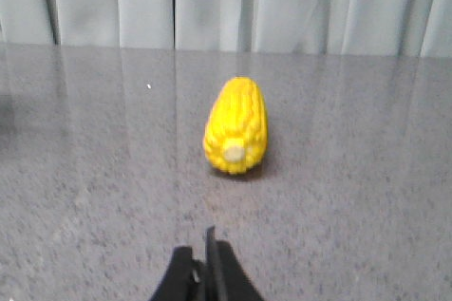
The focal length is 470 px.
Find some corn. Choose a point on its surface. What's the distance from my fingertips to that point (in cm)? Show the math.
Where the fingertips would meet: at (206, 280), depth ≈ 11.7 cm
Corn: at (236, 125), depth ≈ 35.7 cm
Forward = object depth - fingertip depth = 35.7 - 11.7 = 24.0 cm
Right of the fingertips ≈ 2.9 cm
Down from the fingertips ≈ -5.2 cm
Distance = √(forward² + right² + down²) = √(24.0² + 2.9² + (-5.2)²) = 24.7 cm
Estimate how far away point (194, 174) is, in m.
0.38
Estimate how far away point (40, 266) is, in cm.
27.4
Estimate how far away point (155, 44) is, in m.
0.77
